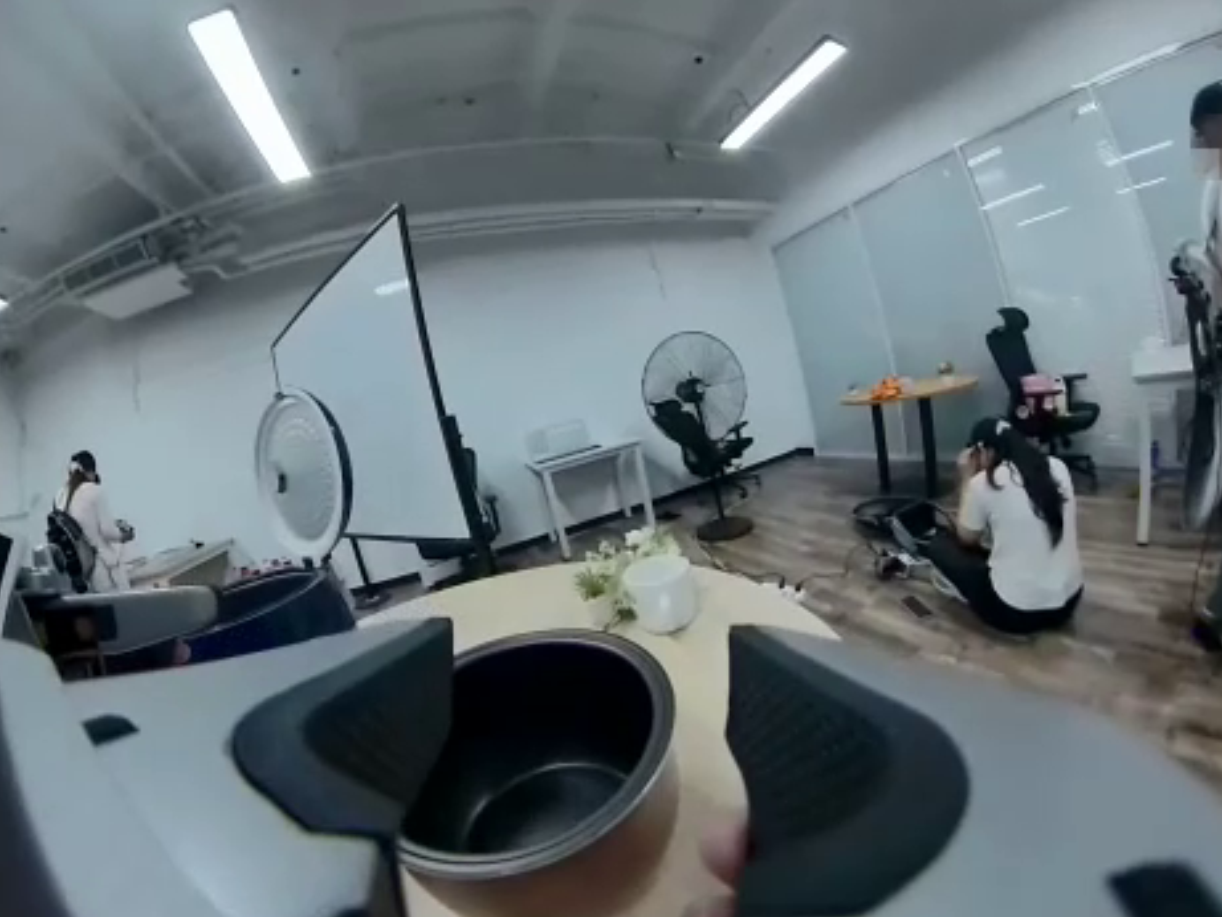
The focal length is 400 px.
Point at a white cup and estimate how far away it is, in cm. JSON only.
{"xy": [661, 587], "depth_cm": 51.7}
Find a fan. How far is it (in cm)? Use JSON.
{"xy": [690, 382], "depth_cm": 266.3}
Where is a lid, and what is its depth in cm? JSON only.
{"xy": [300, 454], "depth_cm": 52.3}
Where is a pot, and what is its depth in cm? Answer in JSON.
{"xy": [542, 695], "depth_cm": 33.1}
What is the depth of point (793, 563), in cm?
200.4
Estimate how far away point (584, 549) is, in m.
2.98
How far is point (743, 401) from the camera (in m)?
2.59
